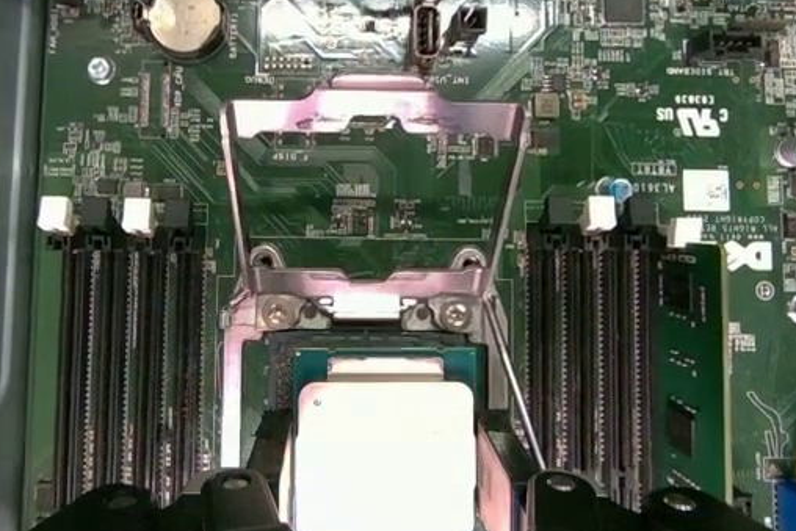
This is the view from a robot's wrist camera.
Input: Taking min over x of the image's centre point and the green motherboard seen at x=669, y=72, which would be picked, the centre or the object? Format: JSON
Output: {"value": "the centre"}
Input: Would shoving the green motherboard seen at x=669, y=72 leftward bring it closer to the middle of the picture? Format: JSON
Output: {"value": "yes"}
